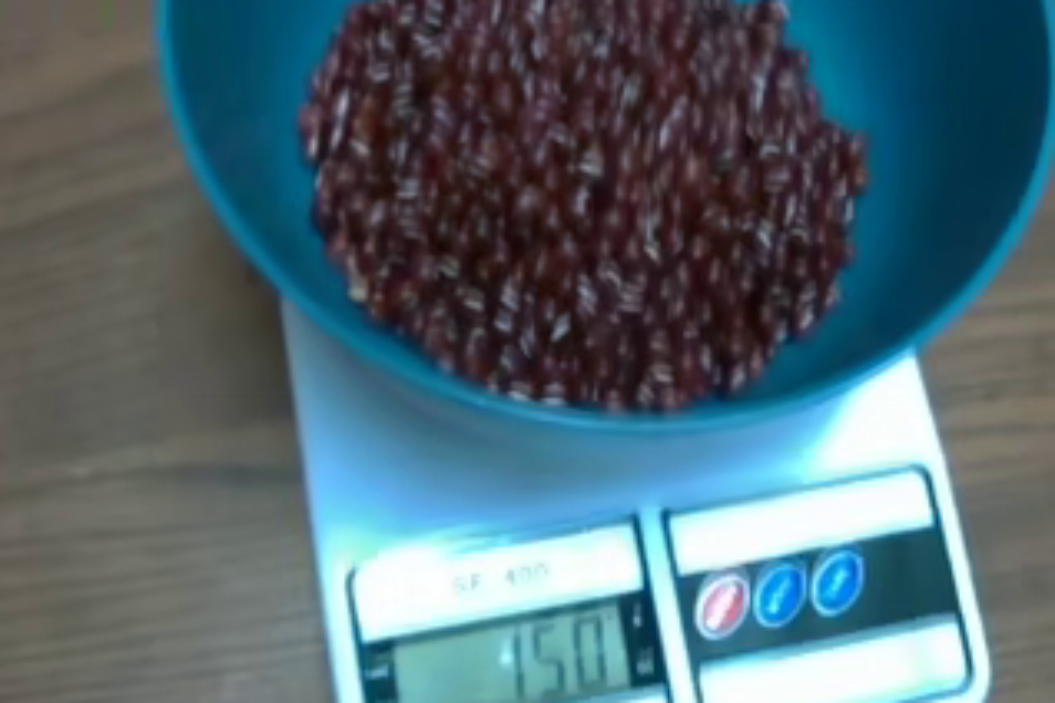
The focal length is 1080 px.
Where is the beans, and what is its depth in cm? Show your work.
Location: (585, 167)
Edges: (329, 43), (836, 297)
Size in pixels = sqrt((836 - 329)^2 + (297 - 43)^2) = 567 px
Physical size ≈ 12.9 cm
Depth = focal length * physical size / size in pixels = 1080 * 12.9 / 567 = 24.6 cm
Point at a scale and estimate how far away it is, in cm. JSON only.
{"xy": [841, 684], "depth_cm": 25.4}
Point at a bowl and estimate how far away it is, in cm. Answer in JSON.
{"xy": [967, 21], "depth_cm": 22.7}
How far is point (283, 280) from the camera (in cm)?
17.5
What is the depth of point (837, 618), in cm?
25.7
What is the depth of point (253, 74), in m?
0.22
